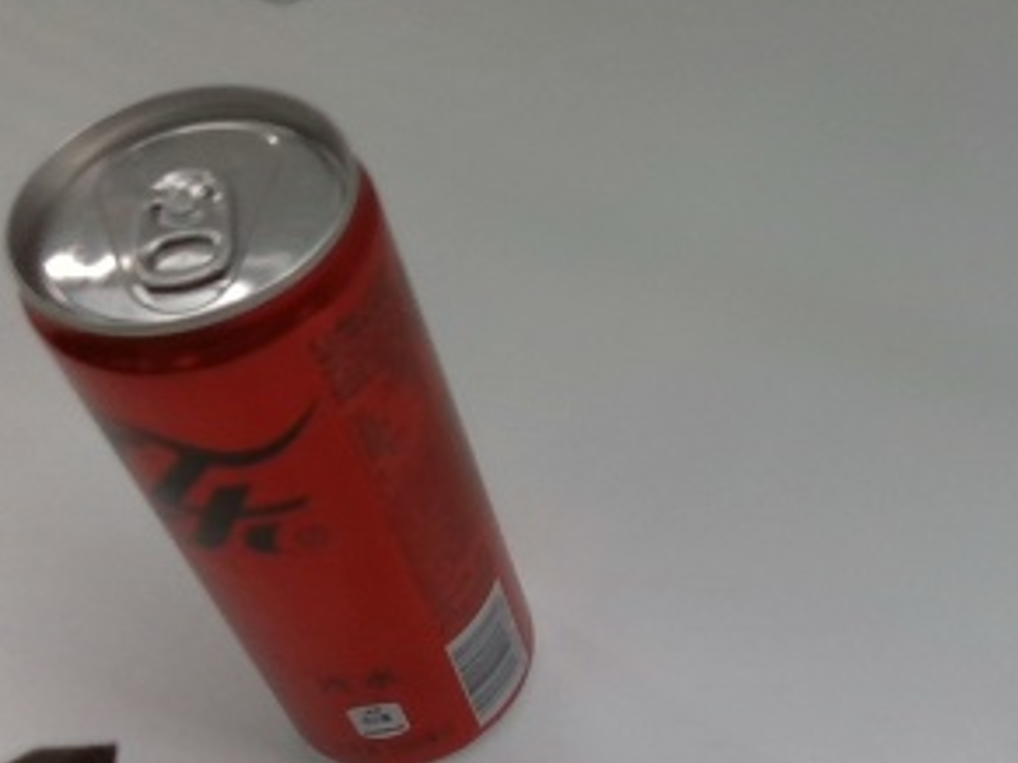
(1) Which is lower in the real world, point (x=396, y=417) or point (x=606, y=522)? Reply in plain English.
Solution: It's point (x=606, y=522).
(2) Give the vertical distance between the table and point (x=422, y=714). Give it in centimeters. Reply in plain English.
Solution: It's 3.3 centimeters up.
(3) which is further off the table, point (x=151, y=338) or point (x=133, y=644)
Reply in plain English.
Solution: It's point (x=151, y=338).
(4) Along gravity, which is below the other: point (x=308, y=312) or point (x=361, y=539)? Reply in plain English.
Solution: It's point (x=361, y=539).
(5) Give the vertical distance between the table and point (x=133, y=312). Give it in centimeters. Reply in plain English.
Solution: It's 15.3 centimeters up.
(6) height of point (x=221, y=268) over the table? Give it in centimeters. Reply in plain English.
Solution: Its height is 15.4 centimeters.
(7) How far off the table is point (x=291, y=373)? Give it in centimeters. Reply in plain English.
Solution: It's 13.8 centimeters up.
